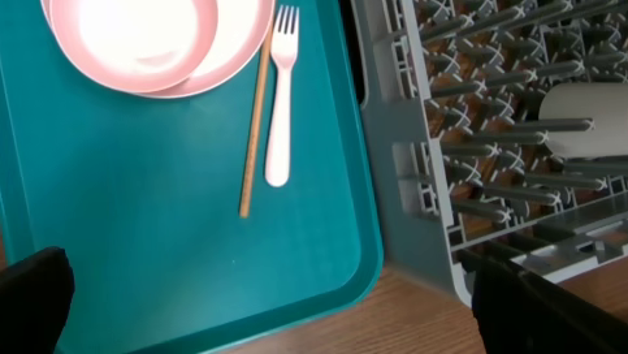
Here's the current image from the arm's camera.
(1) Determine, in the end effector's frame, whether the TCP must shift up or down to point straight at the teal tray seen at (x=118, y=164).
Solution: down
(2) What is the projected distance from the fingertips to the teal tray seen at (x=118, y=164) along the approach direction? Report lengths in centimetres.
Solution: 22.4 cm
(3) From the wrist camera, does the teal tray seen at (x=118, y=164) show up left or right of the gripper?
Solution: left
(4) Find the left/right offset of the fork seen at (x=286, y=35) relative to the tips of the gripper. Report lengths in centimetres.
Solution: right 1.1 cm
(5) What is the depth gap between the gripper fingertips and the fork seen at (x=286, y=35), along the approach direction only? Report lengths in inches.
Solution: 12.0 in
